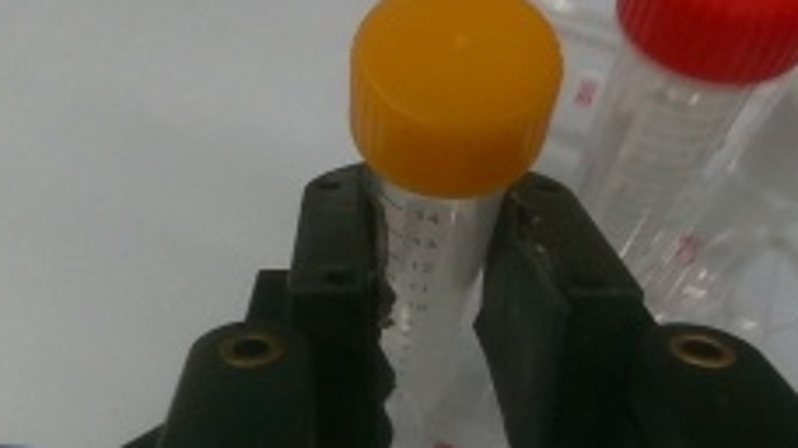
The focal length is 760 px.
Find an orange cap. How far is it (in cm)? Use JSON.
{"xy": [456, 61], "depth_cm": 6.0}
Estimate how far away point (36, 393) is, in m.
0.18
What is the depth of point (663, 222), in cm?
10.3
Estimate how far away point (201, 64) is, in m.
0.24
